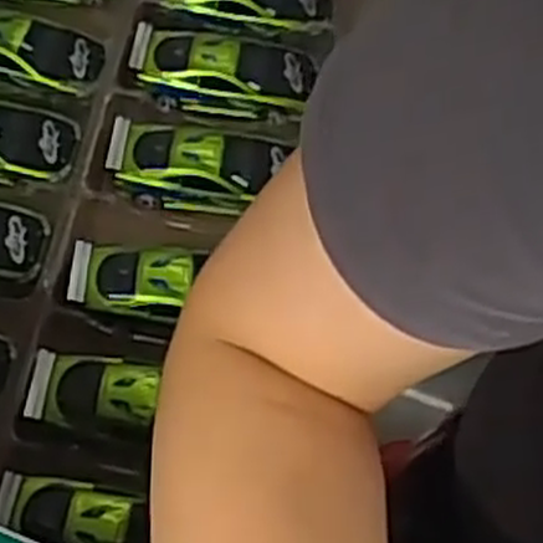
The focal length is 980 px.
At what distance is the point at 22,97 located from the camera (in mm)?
664

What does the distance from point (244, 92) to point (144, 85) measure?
67mm

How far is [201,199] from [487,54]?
16.62 inches

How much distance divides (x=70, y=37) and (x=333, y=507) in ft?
1.52

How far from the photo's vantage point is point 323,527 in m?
0.29

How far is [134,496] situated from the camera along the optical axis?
543 mm

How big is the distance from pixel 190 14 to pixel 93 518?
348 millimetres

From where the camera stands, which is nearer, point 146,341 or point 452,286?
point 452,286

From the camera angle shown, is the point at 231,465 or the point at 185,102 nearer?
the point at 231,465

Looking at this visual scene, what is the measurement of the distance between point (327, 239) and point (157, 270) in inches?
12.67

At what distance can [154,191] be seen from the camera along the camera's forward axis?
24.79 inches

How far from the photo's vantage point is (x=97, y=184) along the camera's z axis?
61.5 cm

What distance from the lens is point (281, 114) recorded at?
0.66 meters

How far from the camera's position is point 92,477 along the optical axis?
1.802 ft

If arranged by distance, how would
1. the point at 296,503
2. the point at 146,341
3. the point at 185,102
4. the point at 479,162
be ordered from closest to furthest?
1. the point at 479,162
2. the point at 296,503
3. the point at 146,341
4. the point at 185,102

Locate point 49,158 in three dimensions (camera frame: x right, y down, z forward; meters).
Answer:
(-0.146, -0.074, 0.633)

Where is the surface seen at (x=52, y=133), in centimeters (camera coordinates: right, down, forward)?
(-14.4, -9.1, 63.5)

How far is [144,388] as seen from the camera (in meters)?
0.56

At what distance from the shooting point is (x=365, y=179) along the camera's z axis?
0.26 m

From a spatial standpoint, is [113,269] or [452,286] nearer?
[452,286]

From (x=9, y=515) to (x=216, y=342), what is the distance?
27.8 centimetres

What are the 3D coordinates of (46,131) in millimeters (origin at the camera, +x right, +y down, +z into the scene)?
(-149, -93, 636)

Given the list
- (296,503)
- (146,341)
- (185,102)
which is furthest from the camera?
(185,102)
